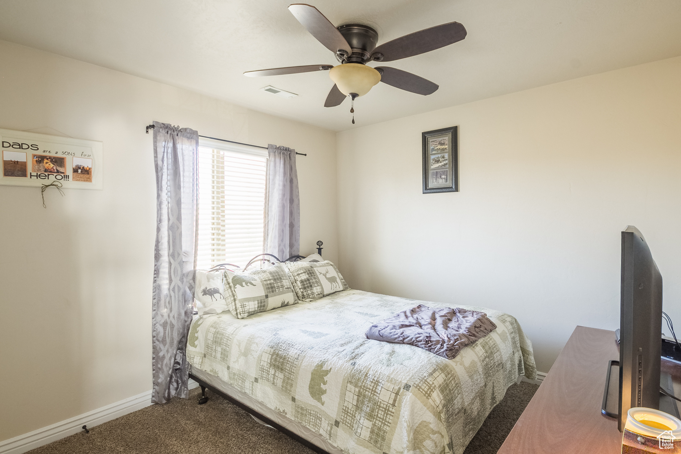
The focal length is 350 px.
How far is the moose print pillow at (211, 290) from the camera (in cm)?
297.7
